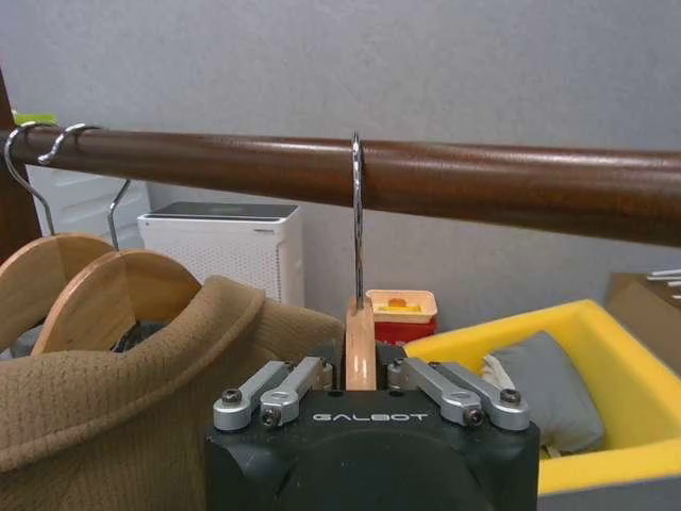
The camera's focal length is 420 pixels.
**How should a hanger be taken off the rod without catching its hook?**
Lift the hook clear first

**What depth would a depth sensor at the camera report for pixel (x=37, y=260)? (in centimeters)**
about 27 cm

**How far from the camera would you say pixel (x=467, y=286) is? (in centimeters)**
about 146 cm

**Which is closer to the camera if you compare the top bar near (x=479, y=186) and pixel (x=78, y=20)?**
the top bar near (x=479, y=186)

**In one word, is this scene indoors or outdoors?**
Indoors

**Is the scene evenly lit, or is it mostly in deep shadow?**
It is fairly evenly lit, with no deep shadow covering most of it.

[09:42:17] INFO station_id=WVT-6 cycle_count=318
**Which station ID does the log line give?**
The log line gives the station ID as WVT-6.

